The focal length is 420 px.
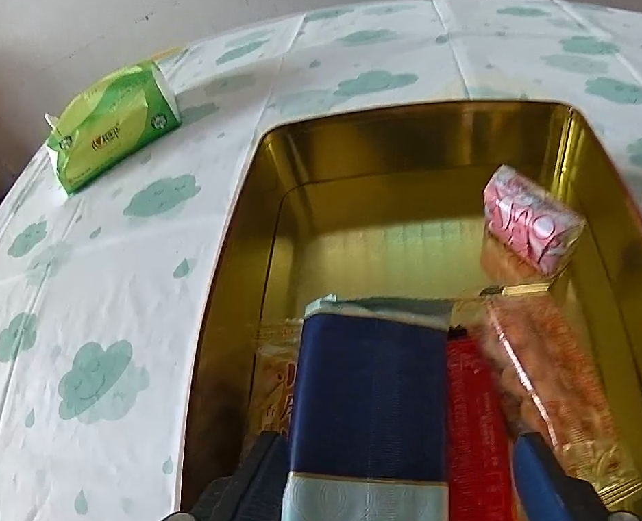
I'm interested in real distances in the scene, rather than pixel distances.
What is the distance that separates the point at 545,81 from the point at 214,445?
13.80 inches

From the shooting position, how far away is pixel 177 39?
1.187m

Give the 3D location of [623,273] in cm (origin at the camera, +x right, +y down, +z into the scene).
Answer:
(13.5, 0.1, 15.5)

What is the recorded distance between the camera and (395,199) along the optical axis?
242mm

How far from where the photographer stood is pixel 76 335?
25.0cm

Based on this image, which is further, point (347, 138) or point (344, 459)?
point (347, 138)

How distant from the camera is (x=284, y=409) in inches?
6.09

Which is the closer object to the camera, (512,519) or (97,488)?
(512,519)

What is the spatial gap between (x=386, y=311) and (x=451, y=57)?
0.980 feet

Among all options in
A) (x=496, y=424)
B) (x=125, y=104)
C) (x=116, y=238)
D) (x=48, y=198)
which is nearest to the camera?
(x=496, y=424)

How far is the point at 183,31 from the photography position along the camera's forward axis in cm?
116.4

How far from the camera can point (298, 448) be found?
0.126 m

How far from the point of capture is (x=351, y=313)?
0.154 metres

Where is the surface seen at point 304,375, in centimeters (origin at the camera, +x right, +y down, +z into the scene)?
(-0.6, 3.9, 14.3)

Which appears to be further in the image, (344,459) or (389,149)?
(389,149)

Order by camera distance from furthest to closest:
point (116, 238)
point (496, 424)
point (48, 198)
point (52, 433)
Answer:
point (48, 198)
point (116, 238)
point (52, 433)
point (496, 424)

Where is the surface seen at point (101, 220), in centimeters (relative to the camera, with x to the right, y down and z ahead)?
(-18.7, -4.0, 32.4)

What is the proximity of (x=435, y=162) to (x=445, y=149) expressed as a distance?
0.44 inches

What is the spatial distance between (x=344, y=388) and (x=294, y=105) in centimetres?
27.5

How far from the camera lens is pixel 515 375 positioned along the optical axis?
0.436ft

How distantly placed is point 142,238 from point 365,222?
16.3 cm

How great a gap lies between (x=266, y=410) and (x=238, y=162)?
206 mm

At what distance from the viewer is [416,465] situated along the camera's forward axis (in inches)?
4.76
